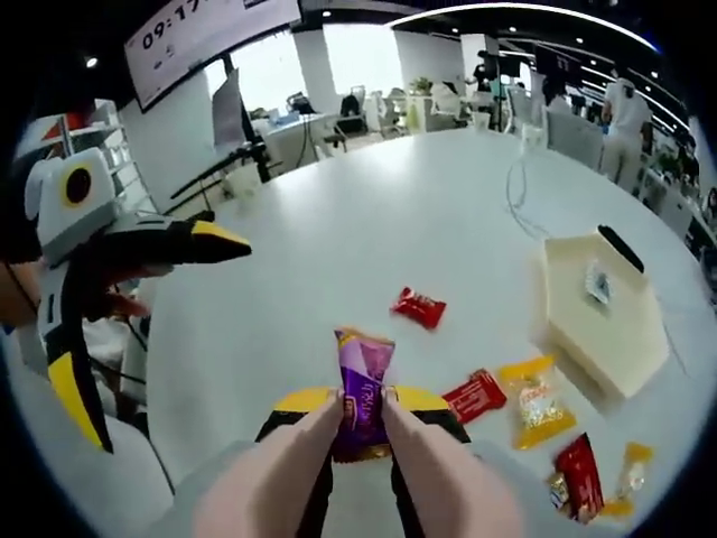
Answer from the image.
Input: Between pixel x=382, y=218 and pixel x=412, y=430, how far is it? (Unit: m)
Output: 0.300 meters
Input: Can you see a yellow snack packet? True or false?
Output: true
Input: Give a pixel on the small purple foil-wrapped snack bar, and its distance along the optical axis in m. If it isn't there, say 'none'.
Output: x=363, y=387, 0.112 meters
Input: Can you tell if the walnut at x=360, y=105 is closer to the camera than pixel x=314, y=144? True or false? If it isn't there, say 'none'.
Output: none
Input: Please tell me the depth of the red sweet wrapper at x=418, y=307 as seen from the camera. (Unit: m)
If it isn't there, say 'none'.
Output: 0.208 meters
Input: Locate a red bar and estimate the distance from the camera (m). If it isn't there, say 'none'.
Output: x=474, y=396, 0.140 meters
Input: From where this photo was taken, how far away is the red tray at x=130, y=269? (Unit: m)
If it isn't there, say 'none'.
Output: none
